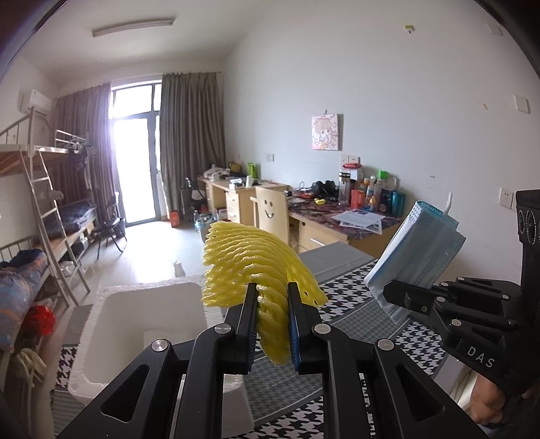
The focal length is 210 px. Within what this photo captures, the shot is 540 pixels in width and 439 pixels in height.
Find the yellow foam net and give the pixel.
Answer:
[257, 267]

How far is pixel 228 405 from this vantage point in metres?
0.130

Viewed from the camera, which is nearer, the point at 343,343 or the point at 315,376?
the point at 343,343

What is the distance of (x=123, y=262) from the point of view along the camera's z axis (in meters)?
2.015

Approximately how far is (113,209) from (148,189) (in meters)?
0.888

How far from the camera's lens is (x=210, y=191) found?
2.697 metres

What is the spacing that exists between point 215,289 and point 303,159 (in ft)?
6.070

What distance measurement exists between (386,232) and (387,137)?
0.625 meters

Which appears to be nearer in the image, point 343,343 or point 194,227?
point 343,343

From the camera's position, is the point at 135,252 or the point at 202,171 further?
the point at 202,171

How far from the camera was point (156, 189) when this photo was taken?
10.684 ft

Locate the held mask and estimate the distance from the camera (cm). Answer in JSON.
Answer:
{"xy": [419, 257], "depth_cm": 11.9}

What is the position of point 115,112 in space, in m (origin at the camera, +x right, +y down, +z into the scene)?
(-2.728, -2.145, 2.361)

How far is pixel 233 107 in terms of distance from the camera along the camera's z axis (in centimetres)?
285.1

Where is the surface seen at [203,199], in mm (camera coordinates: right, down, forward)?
(-1040, -544, 3000)

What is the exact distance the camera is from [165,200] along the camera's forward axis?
10.645ft

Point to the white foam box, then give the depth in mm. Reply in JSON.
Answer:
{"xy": [149, 294], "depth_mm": 233}

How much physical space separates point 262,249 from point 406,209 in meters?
1.255

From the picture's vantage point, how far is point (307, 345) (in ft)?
0.244

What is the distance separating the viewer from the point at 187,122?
3.012 m
